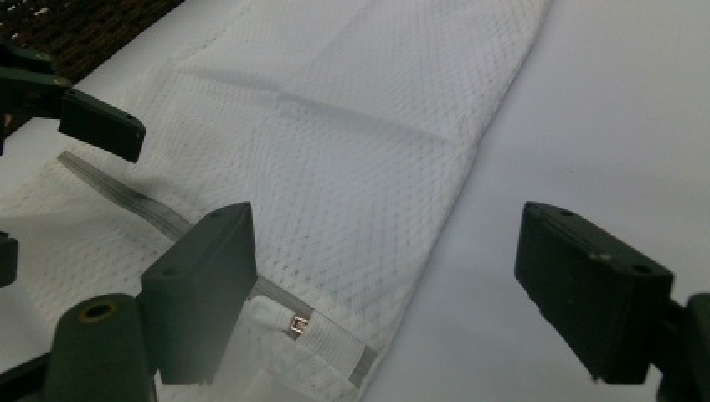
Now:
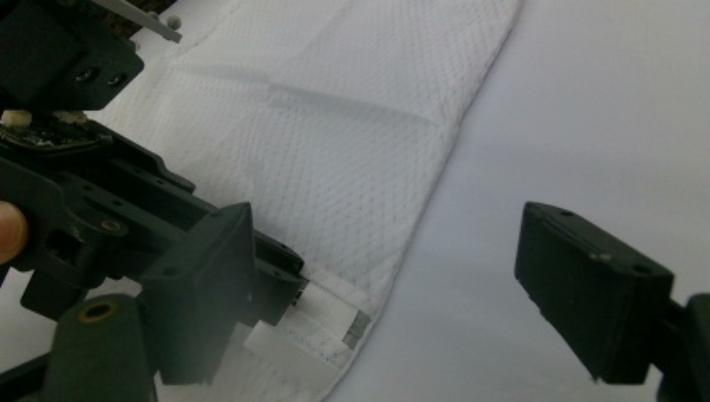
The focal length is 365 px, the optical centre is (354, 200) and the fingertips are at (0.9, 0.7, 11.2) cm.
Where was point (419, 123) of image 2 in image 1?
[436, 142]
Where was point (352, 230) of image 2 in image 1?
[362, 253]
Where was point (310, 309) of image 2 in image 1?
[314, 343]
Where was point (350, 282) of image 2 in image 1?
[358, 313]
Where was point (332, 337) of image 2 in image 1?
[338, 376]
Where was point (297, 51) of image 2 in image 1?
[309, 59]
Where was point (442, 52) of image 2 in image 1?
[461, 67]
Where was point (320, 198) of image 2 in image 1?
[329, 216]
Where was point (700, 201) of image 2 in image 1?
out of view
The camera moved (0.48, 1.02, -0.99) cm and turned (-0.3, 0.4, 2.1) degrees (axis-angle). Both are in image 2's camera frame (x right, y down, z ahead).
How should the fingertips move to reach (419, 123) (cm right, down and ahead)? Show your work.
Same point in image 1: (436, 142)
Lens distortion: small, but there's too little parallax to triangulate reliably
Depth ≈ 21.7 cm
Right of the camera = (x − centre x) × depth ÷ focal length = (419 − 354) × 21.7 ÷ 365 = 3.9 cm
Down from the camera = (y − centre y) × depth ÷ focal length = (123 − 200) × 21.7 ÷ 365 = -4.6 cm
From the fingertips = (right, down, depth) − fingertips = (3.9, -4.6, 21.7) − (0.9, 0.7, 11.2) = (3.0, -5.3, 10.5) cm
Would the fingertips close on that exact spot? no
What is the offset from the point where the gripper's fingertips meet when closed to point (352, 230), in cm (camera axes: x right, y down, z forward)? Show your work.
Same point in image 1: (362, 253)
Lens distortion: small
With the camera's turn undone = (362, 253) rotated by (0.3, -0.4, -2.1) degrees = (361, 251)
Shift in y = 251 − 230 = 21 px
Pixels from centre = 251 − 200 = 51 px
Depth = (focal length × move down − pixels from centre × move ahead) ÷ shift = (365 × 1.02 − 51 × (-0.99)) ÷ 21 = (372.3 − (-50.49)) ÷ 21 = 422.79 ÷ 21 = 20.1 cm
Right of the camera = (x − centre x) × depth ÷ focal length = (352 − 354) × 20.1 ÷ 365 = -0.1 cm
Down from the camera = (y − centre y) × depth ÷ focal length = (230 − 200) × 20.1 ÷ 365 = 1.7 cm
From the fingertips = (right, down, depth) − fingertips = (-0.1, 1.7, 20.1) − (0.9, 0.7, 11.2) = (-1.0, 1.0, 8.9) cm
Would the fingertips close on that exact spot? no
